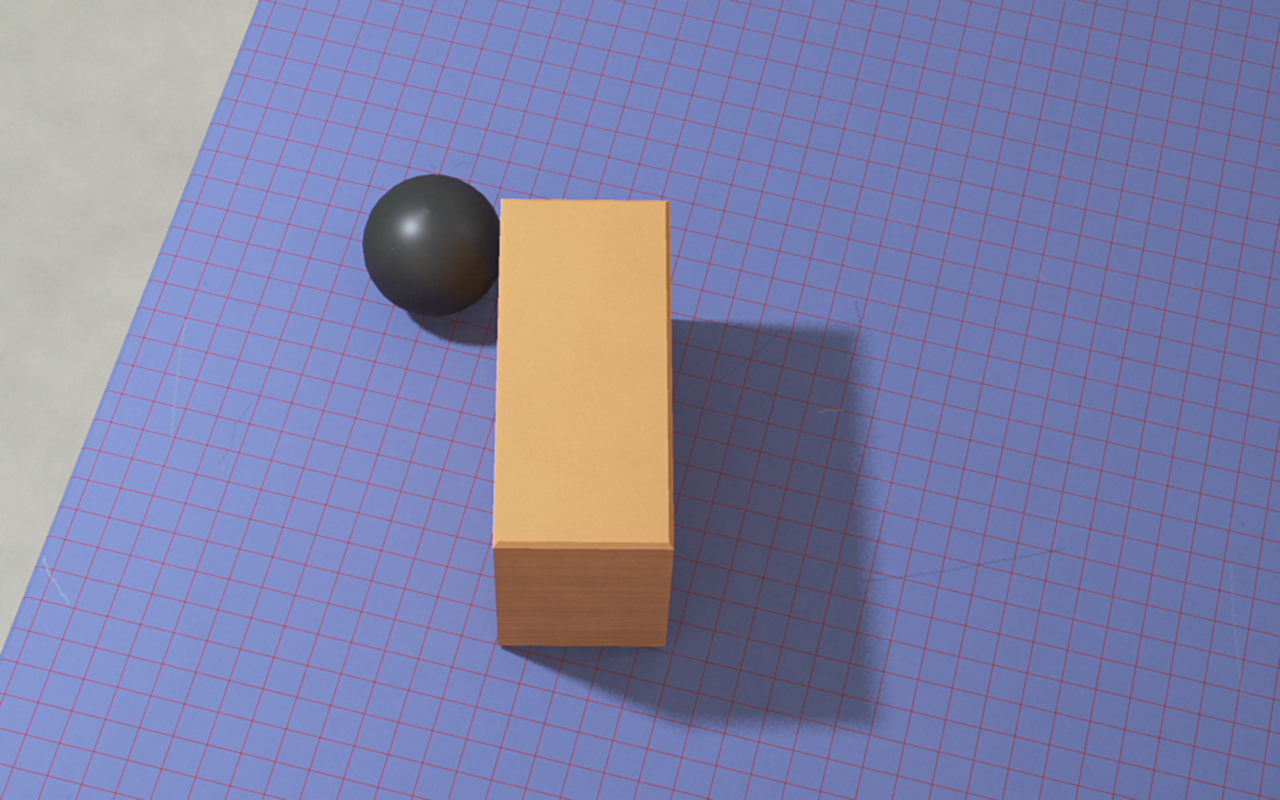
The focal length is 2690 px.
Could you estimate how far the block located at (583, 424) is from the camera in cm?
=> 75.1
What's the range from the camera to the ball located at (432, 245) in cm?
=> 81.2
Compute the norm of the vector from the ball located at (432, 245) to the block located at (583, 424). Report lengths in cm.
=> 9.3
What's the z-distance of the surface at (358, 709) from the camera in cm?
=> 78.4
